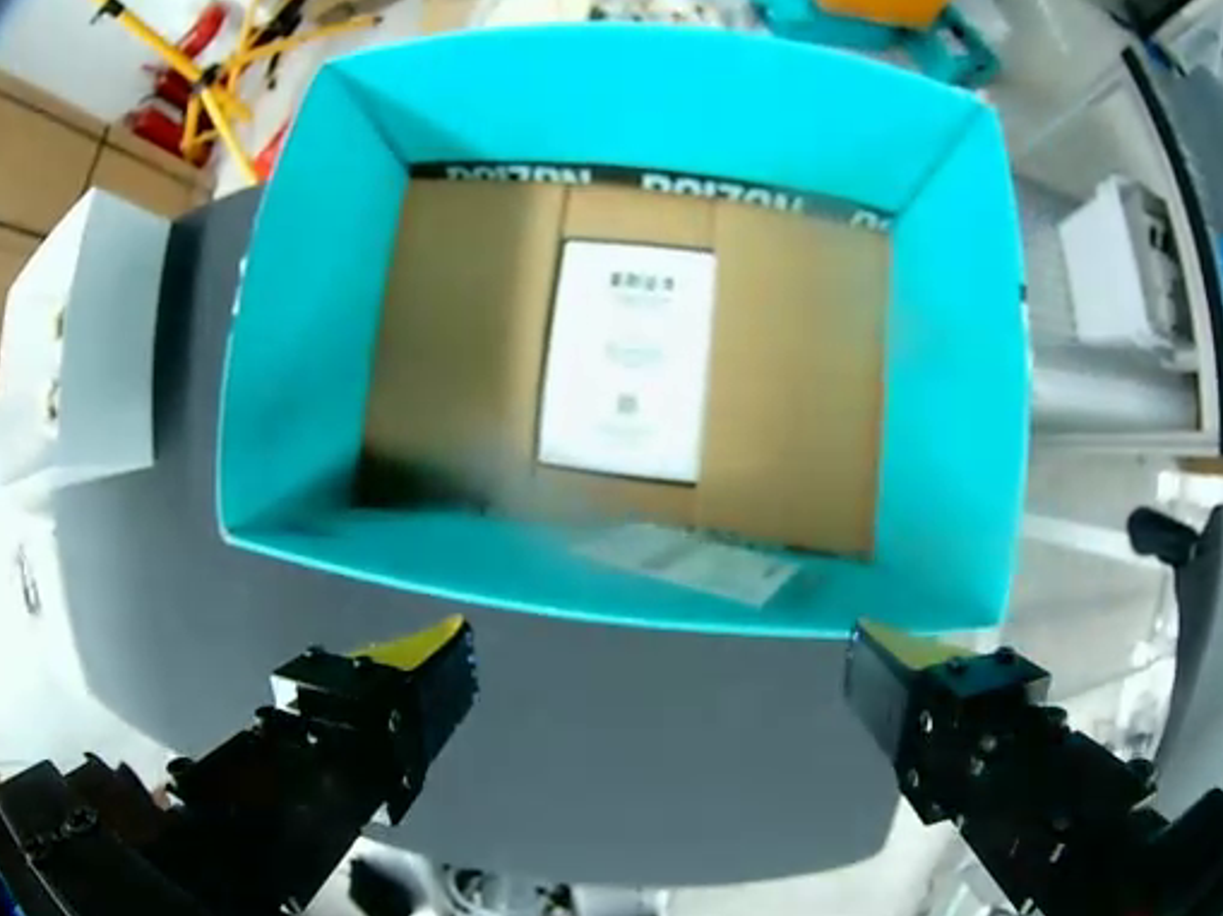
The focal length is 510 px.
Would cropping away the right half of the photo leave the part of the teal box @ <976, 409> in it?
no

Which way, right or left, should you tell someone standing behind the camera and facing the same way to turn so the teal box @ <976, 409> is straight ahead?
right

